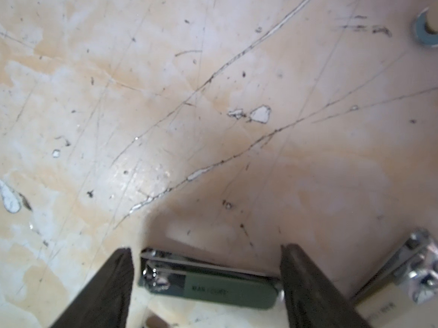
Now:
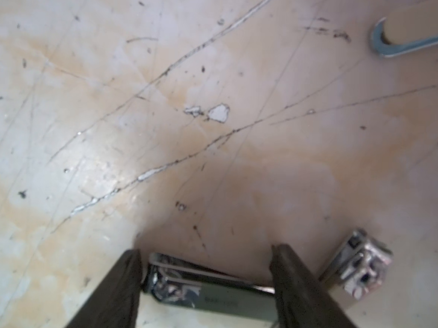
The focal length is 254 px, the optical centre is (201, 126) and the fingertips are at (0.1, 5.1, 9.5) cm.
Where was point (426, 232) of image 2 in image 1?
out of view
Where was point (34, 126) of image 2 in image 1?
[99, 134]
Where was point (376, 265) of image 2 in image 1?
out of view
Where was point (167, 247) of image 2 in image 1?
[215, 245]
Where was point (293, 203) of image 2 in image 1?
[341, 202]
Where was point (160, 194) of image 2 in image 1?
[208, 193]
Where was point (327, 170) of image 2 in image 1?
[376, 167]
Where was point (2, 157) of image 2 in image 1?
[74, 162]
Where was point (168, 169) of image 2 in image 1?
[215, 169]
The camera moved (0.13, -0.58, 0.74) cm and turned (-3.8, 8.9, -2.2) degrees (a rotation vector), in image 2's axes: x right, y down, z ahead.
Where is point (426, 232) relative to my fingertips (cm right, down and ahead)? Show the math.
Same point in image 1: out of view, so can't triangulate
Estimated depth ≈ 9.7 cm
Right of the camera ≈ 8.6 cm
Down from the camera ≈ 3.8 cm
From the fingertips = (right, down, depth) − fingertips = (8.6, 3.8, 9.7) − (0.1, 5.1, 9.5) = (8.5, -1.3, 0.2) cm
Between the fingers? no
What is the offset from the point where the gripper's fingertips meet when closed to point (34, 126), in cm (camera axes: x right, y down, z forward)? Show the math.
Same point in image 1: (99, 134)
Lens distortion: small
With the camera's turn undone = (99, 134) rotated by (3.8, -8.9, 2.2) degrees = (50, 112)
Shift in x = 50 − 34 = 16 px
Pixels from centre = 50 − 201 = -151 px
Depth = (focal length × move right − pixels from centre × move ahead) / shift = (254 × 0.13 − (-151) × 0.74) / 16 = (33.02 − (-111.74)) / 16 = 144.76 / 16 = 9.0 cm
Right of the camera = (x − centre x) × depth / focal length = (34 − 201) × 9.0 / 254 = -5.9 cm
Down from the camera = (y − centre y) × depth / focal length = (126 − 126) × 9.0 / 254 = 0.0 cm
From the fingertips = (right, down, depth) − fingertips = (-5.9, 0.0, 9.0) − (0.1, 5.1, 9.5) = (-6.0, -5.1, -0.5) cm
Between the fingers? no
